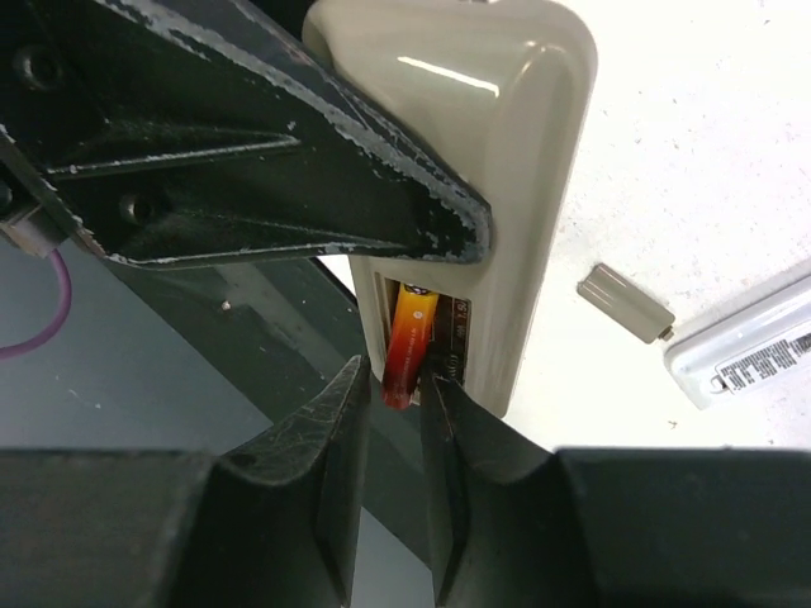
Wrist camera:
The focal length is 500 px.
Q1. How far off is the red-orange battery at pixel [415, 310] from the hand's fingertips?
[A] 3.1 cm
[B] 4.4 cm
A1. A

